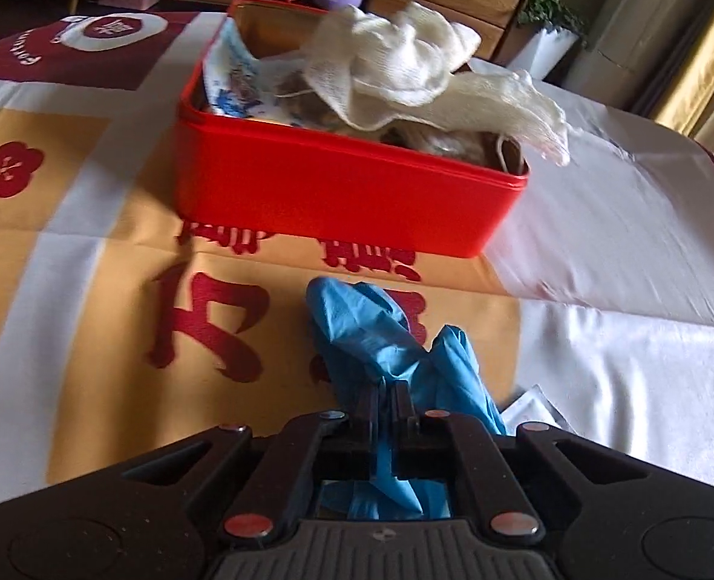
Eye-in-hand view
Q: How far away does the spot at column 477, row 207 sit from the point where this was shot (mm)? A rough figure will do. Spell it out.
A: two hundred twenty-three millimetres
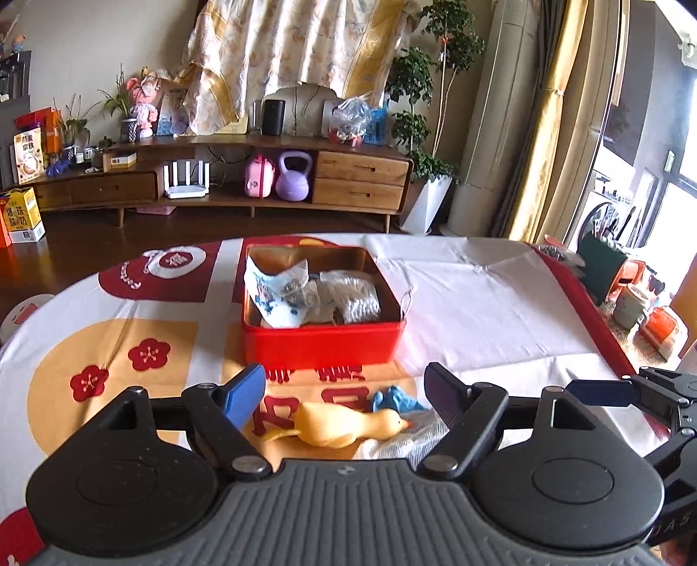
Q: How far away does the spot at column 432, row 376 sit from the point where this was shot (mm)? A rough figure will do. Spell it out.
A: one hundred twenty-five millimetres
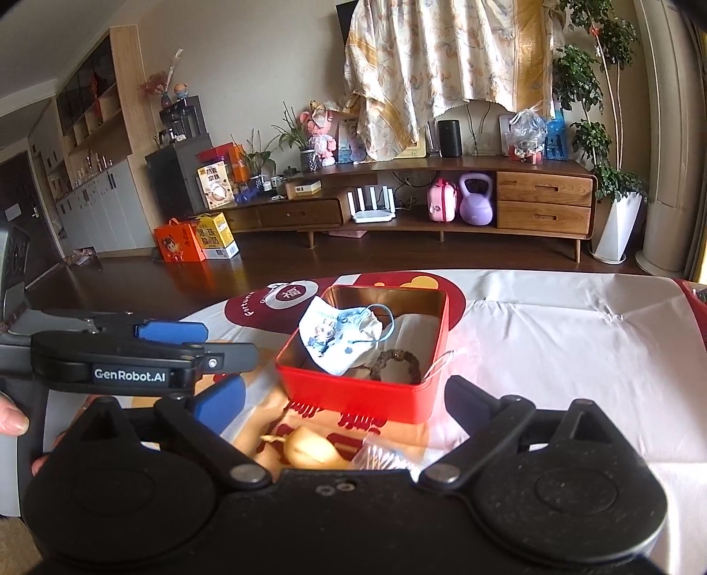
Q: How far away does the spot at column 418, row 90 sit from the point where this was shot (mm)? A rough figure will do. Spell it out.
A: one thousand four hundred twenty millimetres
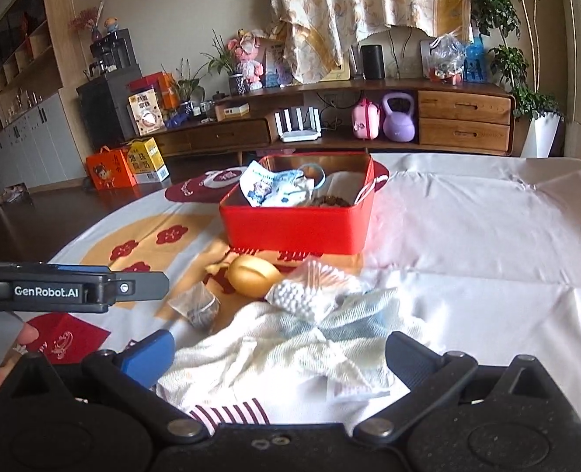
Q: How far away does the spot at column 276, row 45 sit from the point where this was shot (mm)? A rough figure will do. Spell it out.
A: one thousand seven hundred fifty-one millimetres
